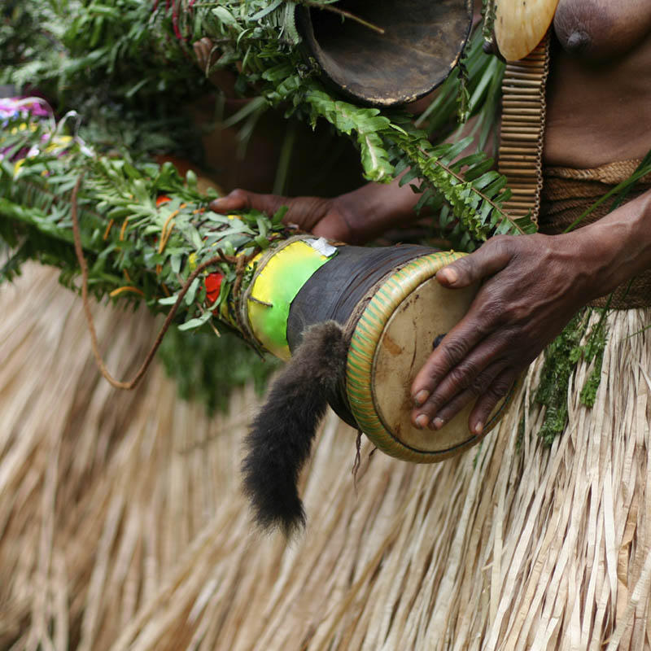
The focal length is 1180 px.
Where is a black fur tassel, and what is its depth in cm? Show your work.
Position in the image: (292, 426)
Edge pixels: (259, 524), (326, 322)
Size in pixels = sqrt((326 - 259)^2 + (524 - 322)^2) = 213 px
Real size ≈ 15.8 cm
Distance from the camera = focal length * real size / size in pixels = 1180 * 15.8 / 213 = 87.5 cm
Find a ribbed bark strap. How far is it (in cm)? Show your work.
Position in the image: (523, 131)
Edge pixels: (520, 216), (548, 33)
Size in pixels = sqrt((548 - 520)^2 + (216 - 33)^2) = 185 px
Real size ≈ 16.8 cm
Distance from the camera = focal length * real size / size in pixels = 1180 * 16.8 / 185 = 107.2 cm
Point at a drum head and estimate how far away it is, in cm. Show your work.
Position in the image: (402, 360)
Edge pixels: (402, 457), (413, 260)
Size in pixels = sqrt((413 - 402)^2 + (457 - 260)^2) = 197 px
Real size ≈ 15.0 cm
Distance from the camera = focal length * real size / size in pixels = 1180 * 15.0 / 197 = 89.8 cm
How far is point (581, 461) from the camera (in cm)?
102.7
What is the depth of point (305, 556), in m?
1.373
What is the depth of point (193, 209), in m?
1.194
